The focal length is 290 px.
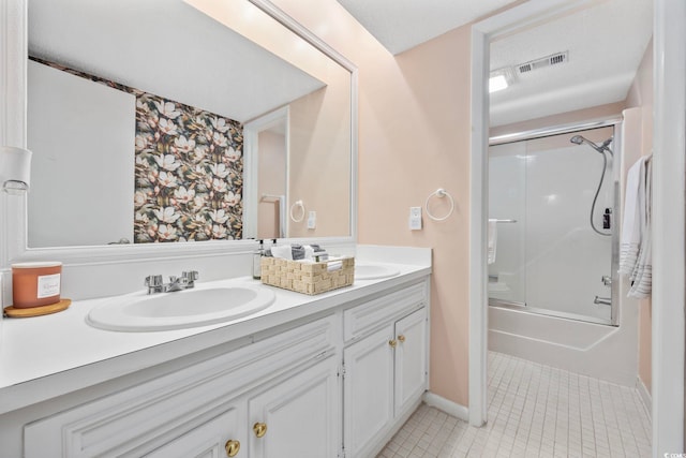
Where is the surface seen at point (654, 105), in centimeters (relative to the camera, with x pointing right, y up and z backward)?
(124, 49, -114)

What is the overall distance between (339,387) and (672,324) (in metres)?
1.26

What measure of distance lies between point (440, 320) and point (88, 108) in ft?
6.01

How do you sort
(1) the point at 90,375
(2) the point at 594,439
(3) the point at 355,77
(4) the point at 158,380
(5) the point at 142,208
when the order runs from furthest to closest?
(3) the point at 355,77 > (2) the point at 594,439 > (5) the point at 142,208 > (4) the point at 158,380 > (1) the point at 90,375

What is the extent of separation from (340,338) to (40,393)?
2.60 ft

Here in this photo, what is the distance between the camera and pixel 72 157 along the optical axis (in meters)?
0.91

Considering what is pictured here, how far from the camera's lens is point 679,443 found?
1043mm

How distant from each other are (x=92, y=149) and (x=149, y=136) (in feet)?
0.58

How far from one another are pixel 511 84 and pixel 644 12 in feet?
2.59

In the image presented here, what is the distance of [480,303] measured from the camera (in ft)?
4.99

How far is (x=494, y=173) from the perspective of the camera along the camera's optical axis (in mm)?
2971

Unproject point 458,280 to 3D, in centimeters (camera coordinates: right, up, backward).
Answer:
(65, -29, -160)

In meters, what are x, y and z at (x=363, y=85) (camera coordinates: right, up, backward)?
(0.15, 1.01, -2.00)

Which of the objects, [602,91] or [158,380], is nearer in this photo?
[158,380]

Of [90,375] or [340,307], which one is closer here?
[90,375]

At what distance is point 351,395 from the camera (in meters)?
1.11

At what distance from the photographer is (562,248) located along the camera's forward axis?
2.66 m

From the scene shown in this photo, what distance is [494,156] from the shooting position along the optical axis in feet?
9.68

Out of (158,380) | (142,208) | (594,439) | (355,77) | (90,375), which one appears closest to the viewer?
(90,375)

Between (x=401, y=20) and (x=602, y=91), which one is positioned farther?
(x=602, y=91)

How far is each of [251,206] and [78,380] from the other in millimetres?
968

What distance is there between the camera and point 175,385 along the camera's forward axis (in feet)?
2.07

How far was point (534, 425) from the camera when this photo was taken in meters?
1.52
